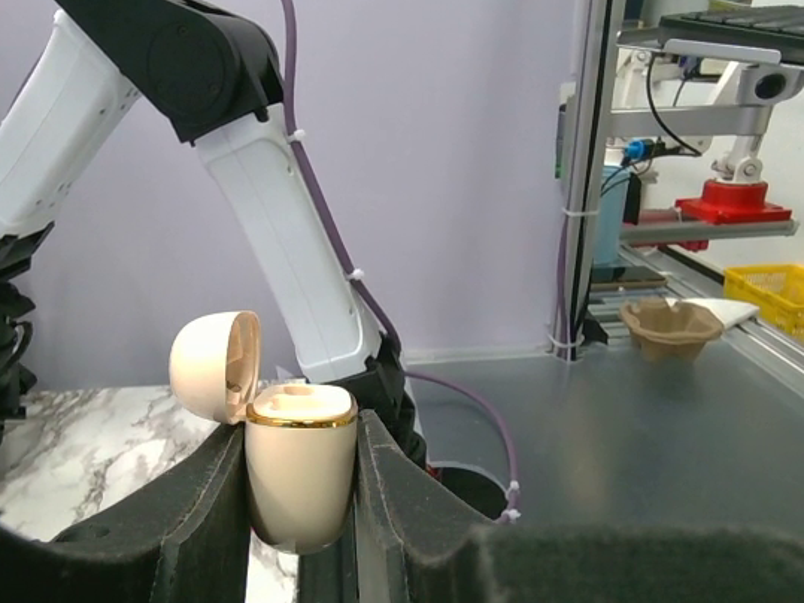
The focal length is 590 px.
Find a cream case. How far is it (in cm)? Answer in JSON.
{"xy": [302, 426], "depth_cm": 12.1}
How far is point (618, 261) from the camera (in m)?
1.051
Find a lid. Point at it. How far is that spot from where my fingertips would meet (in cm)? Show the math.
Where the fingertips would meet: pixel (305, 425), depth ≈ 14.9 cm
Lid: pixel (215, 352), depth ≈ 12.7 cm
Forward = object depth - fingertip depth = 12.7 - 14.9 = -2.2 cm
Right of the fingertips ≈ -1.9 cm
Down from the fingertips ≈ -1.8 cm
Distance = √(forward² + right² + down²) = √((-2.2)² + (-1.9)² + (-1.8)²) = 3.4 cm
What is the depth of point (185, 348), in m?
0.131
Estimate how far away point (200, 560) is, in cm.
8.0
